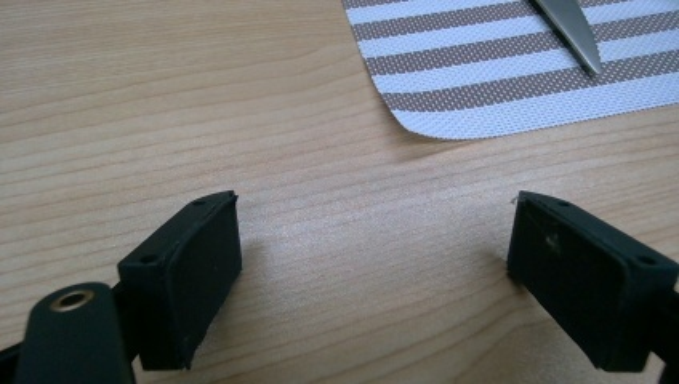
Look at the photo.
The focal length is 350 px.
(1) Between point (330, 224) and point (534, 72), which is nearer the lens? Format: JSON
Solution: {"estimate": "point (330, 224)"}
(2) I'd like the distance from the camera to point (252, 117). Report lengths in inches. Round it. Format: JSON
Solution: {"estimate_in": 5}
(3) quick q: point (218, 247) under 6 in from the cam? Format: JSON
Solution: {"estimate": true}
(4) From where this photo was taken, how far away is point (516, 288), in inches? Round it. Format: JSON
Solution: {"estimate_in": 4}
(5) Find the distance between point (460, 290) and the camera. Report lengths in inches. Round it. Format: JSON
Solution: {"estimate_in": 4}
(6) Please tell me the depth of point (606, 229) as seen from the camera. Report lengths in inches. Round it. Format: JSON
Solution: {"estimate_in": 3}
